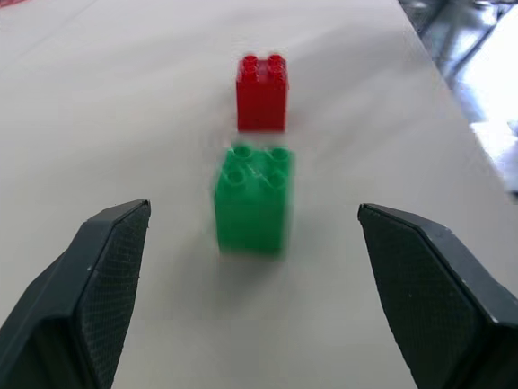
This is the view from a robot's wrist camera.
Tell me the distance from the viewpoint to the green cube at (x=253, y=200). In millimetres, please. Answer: 144mm
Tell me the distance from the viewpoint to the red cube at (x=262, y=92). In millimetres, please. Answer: 226mm
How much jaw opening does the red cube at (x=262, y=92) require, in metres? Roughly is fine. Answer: 0.03m
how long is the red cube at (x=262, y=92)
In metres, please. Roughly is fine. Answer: 0.05m
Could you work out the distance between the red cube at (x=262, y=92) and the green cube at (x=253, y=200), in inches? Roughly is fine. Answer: 4in
